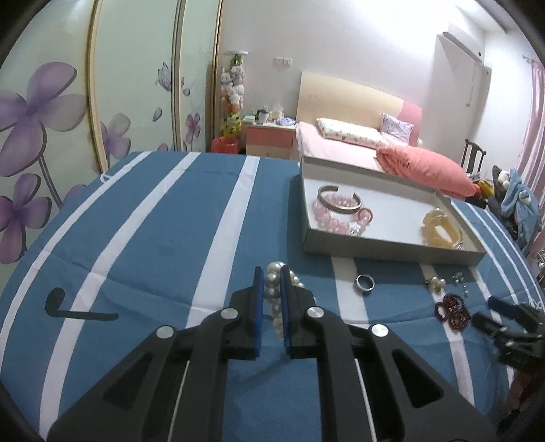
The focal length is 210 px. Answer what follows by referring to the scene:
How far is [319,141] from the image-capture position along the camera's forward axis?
61.26 inches

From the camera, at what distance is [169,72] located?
97.9 centimetres

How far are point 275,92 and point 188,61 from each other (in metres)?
0.989

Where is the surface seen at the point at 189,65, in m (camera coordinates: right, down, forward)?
(-0.618, -1.184, 1.159)

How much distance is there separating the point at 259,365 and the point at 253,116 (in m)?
2.054

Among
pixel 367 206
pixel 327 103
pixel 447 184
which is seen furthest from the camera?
pixel 327 103

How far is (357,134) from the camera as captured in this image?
1.628 m

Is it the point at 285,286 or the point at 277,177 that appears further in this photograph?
the point at 277,177

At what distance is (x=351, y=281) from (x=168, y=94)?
146.3 cm

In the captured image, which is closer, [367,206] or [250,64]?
[367,206]

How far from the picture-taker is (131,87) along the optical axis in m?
0.692

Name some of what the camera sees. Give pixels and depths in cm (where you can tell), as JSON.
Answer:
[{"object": "pearl bracelet", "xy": [274, 292]}, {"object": "grey tray", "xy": [391, 243], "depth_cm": 20.2}]

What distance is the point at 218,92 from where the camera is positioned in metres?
1.748

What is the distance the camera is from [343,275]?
0.204 metres

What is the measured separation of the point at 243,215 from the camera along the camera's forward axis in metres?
0.265

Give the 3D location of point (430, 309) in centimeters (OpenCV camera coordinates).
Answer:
(17.7, 9.8, 16.9)

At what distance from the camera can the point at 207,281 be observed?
0.182 meters

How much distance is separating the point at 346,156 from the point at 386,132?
36.93 inches
